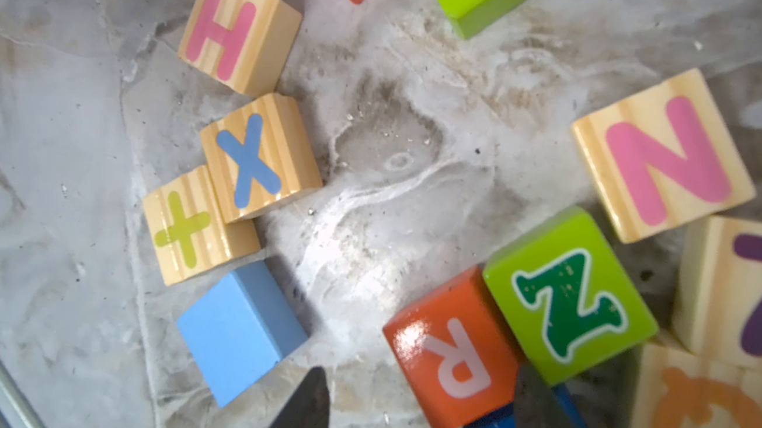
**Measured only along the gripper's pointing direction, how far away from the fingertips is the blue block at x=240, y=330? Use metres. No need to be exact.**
The blue block at x=240, y=330 is 0.02 m ahead.

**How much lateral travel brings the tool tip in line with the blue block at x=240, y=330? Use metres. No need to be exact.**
Roughly 0.06 m left.

